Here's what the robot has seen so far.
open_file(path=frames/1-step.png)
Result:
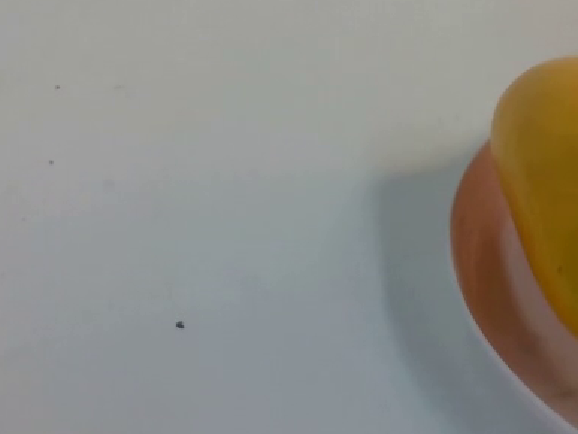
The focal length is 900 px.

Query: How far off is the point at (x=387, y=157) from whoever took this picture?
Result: The depth is 338 mm.
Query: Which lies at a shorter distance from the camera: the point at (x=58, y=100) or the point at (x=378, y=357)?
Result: The point at (x=378, y=357), I think.
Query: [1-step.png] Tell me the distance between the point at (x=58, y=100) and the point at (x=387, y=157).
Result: Somewhere around 141 mm.
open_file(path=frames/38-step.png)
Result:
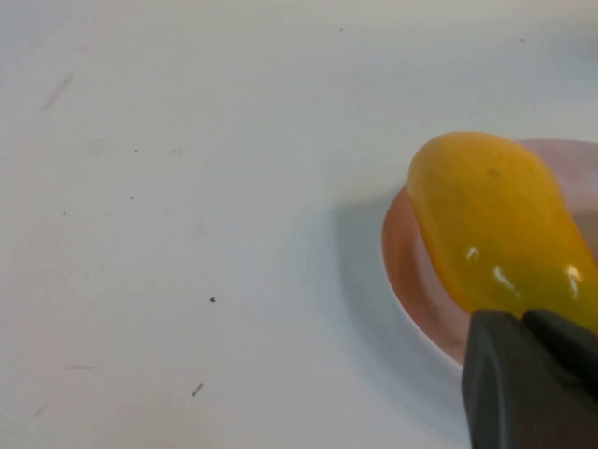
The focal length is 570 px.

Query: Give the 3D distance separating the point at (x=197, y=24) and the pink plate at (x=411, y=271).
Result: It comes to 364 mm.
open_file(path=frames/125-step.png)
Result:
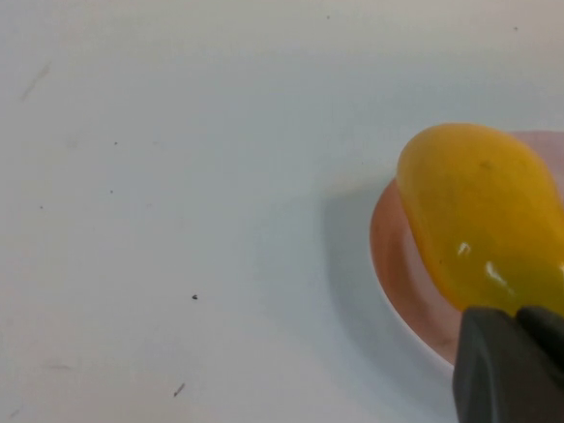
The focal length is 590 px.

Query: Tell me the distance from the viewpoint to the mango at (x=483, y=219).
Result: Close to 223 mm.
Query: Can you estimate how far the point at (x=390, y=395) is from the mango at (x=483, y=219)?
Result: About 79 mm.
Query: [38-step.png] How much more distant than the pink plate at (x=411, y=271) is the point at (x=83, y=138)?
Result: The point at (x=83, y=138) sits 115 mm further back.
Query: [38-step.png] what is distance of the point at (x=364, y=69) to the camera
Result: The depth is 453 mm.
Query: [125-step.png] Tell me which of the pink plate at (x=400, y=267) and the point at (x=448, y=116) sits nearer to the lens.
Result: the pink plate at (x=400, y=267)
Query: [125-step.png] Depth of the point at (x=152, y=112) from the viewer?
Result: Somewhere near 412 mm.
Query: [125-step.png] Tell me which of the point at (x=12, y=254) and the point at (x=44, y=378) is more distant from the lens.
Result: That would be the point at (x=12, y=254).
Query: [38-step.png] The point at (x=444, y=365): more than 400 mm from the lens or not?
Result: No.
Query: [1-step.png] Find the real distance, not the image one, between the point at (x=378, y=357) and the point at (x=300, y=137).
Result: ~112 mm
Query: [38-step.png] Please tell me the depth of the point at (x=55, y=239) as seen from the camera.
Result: Looks like 321 mm.
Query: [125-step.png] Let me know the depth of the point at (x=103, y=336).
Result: That's 265 mm.
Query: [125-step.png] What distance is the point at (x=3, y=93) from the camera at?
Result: About 444 mm.
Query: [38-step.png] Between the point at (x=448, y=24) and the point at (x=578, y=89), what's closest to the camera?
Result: Closer: the point at (x=578, y=89)
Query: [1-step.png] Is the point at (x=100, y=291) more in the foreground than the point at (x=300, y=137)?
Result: Yes.
